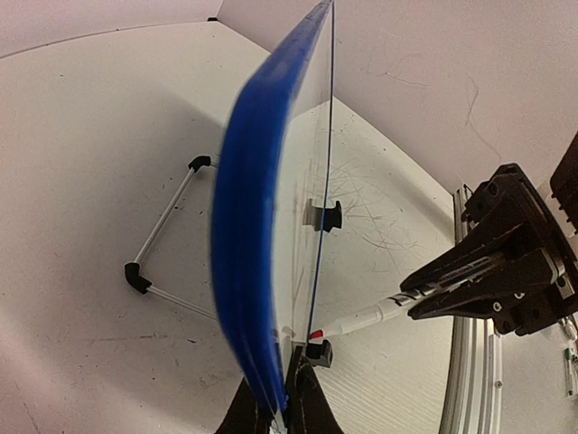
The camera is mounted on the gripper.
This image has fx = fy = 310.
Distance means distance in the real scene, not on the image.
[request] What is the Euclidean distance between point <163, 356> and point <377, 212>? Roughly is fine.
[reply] 0.34 m
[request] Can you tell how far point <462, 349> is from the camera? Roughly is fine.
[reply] 0.31 m
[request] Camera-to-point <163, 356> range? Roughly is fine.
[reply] 0.19 m
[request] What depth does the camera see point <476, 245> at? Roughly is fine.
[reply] 0.14 m
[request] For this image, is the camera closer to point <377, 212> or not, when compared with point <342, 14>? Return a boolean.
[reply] true
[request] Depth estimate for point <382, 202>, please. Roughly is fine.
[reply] 0.45 m
